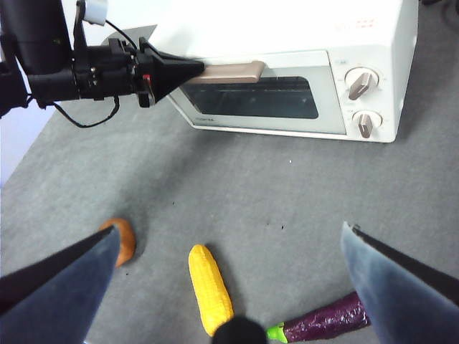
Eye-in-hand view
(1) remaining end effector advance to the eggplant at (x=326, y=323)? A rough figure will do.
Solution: For the fingertips to be even with the eggplant at (x=326, y=323), the arm must advance 0.17m.
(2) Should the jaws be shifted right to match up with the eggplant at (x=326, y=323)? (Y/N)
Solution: Y
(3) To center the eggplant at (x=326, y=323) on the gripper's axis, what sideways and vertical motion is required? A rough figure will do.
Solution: In gripper coordinates, pointing the fingers straight at the eggplant at (x=326, y=323) calls for a shift of 0.11m to the right and 0.23m down.
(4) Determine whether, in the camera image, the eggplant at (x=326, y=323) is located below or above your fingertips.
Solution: The eggplant at (x=326, y=323) appears below the fingertips in the camera image.
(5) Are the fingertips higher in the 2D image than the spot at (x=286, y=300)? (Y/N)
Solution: Y.
